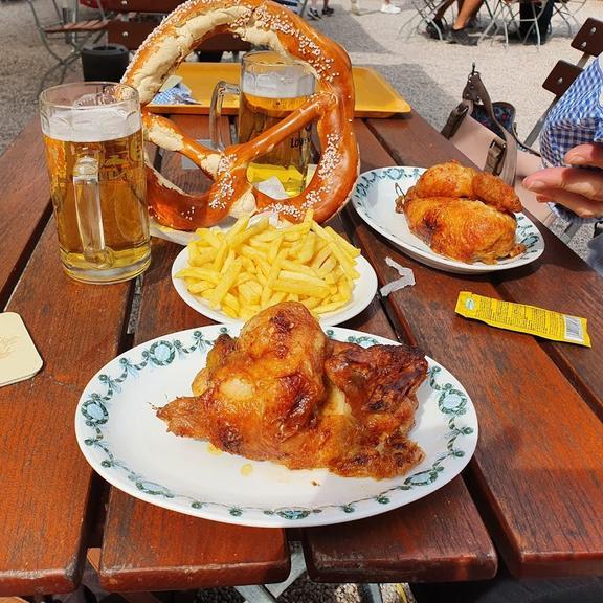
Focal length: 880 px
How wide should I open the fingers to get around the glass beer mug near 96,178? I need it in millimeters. 81
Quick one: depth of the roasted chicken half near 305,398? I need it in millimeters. 568
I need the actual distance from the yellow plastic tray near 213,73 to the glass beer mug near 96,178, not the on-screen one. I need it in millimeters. 720
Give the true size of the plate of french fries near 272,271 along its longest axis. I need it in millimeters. 171
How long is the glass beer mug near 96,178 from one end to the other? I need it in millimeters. 171
